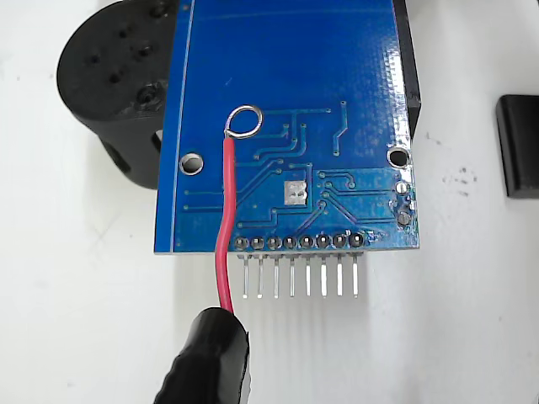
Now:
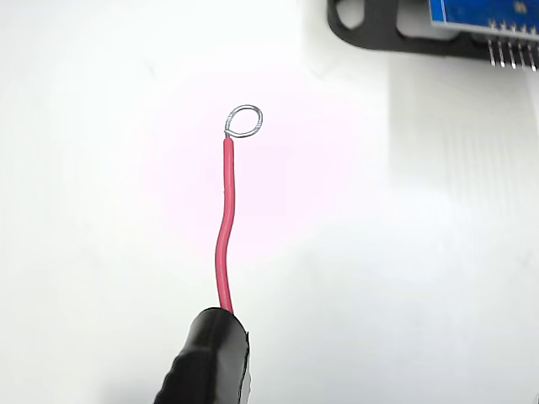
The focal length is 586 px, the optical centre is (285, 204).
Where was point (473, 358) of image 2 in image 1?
out of view
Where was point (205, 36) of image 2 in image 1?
out of view
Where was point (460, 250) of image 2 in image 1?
out of view
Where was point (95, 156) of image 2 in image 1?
out of view
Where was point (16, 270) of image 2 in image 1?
out of view
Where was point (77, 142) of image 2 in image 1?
out of view
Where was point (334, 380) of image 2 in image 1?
out of view
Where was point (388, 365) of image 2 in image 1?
out of view
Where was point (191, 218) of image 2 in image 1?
out of view
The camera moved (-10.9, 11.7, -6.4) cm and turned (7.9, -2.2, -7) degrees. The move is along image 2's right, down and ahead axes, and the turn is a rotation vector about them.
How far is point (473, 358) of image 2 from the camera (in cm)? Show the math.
Match in image 1: out of view, so can't triangulate
Depth by eye ≈ 25.3 cm
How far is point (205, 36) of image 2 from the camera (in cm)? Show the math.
Match in image 1: out of view, so can't triangulate
Depth by eye ≈ 37.2 cm
